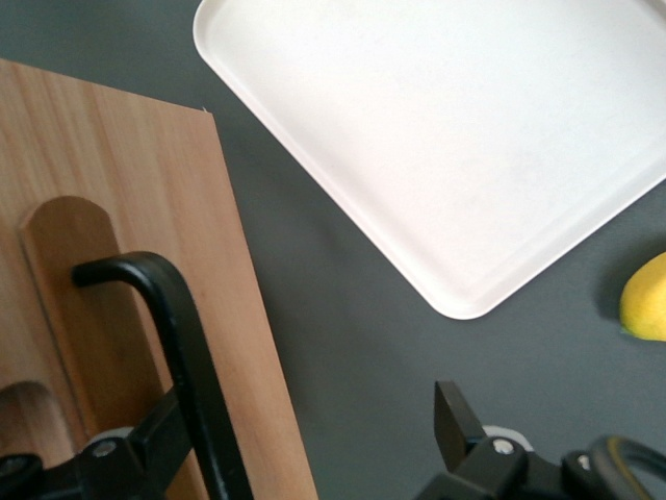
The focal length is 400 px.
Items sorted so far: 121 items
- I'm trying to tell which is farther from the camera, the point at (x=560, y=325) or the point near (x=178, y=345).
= point at (x=560, y=325)
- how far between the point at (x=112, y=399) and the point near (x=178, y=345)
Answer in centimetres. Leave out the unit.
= 4.5
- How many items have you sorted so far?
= 121 items
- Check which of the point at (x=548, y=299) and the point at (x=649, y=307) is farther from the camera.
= point at (x=548, y=299)
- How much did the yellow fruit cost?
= I can't tell the fruit's price from a photo.
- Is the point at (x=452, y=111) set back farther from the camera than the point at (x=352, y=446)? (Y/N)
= N
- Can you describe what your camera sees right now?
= A white tray with rounded corners and a yellow, lemon-like fruit rest on a dark grey surface. A light wooden object with a darker wooden strip on it is at the left. Black gripper parts with screws reach in from the bottom edge.
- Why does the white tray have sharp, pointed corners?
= The white tray's corners are actually rounded, not sharp and pointed.
